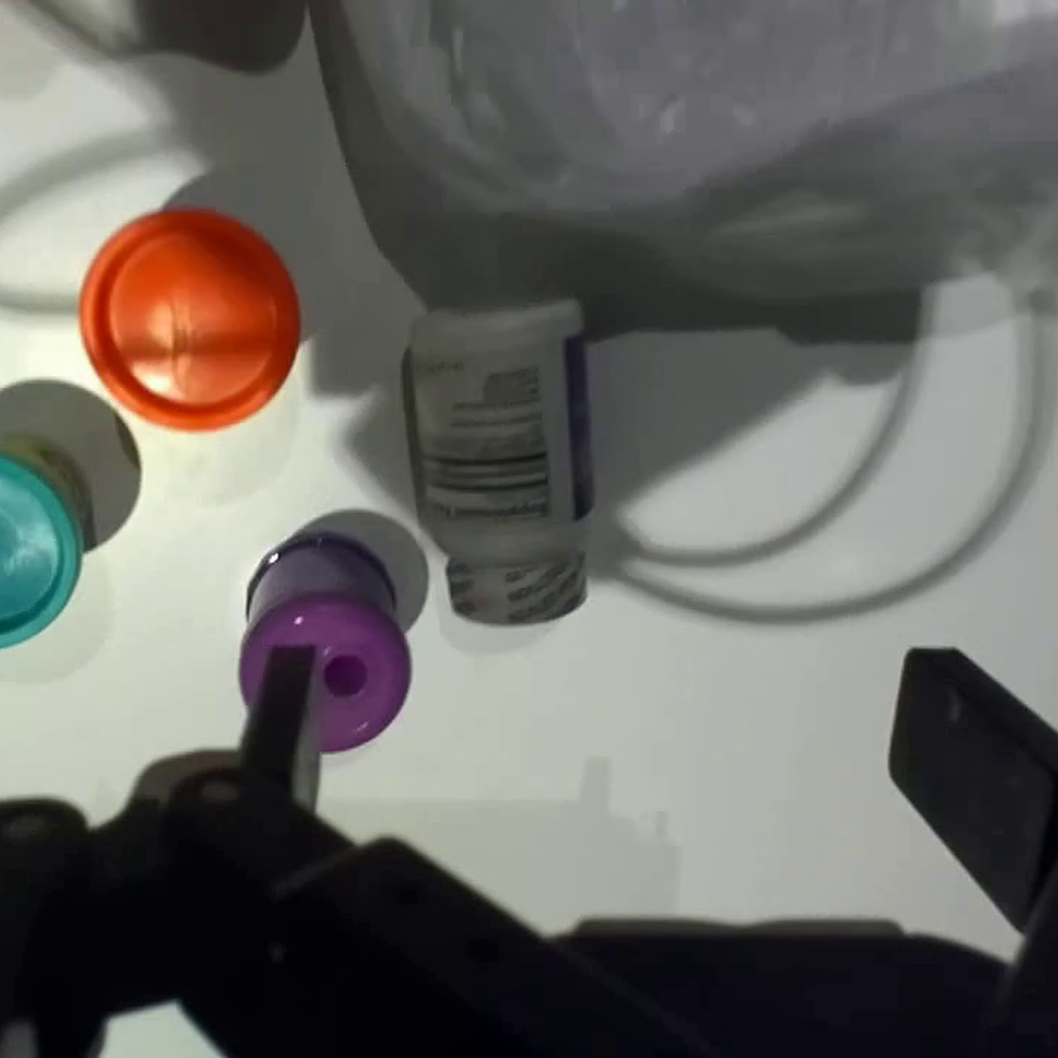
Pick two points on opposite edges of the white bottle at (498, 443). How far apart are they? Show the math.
Actual span ~ 8.4 cm
Edge pixels: (488, 311), (513, 624)
Span in the image = sqrt((513 - 488)**2 + (624 - 311)**2) = 314 px
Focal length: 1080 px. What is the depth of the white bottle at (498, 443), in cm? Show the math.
Distance from the camera = focal length * actual span / span in the image = 1080 * 8.4 / 314 = 28.9 cm
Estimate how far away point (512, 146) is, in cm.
24.2
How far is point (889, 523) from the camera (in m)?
0.347
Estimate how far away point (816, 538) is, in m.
0.346
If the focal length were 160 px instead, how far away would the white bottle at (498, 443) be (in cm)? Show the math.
Distance from the camera = focal length * actual span / span in the image = 160 * 8.4 / 314 = 4.3 cm
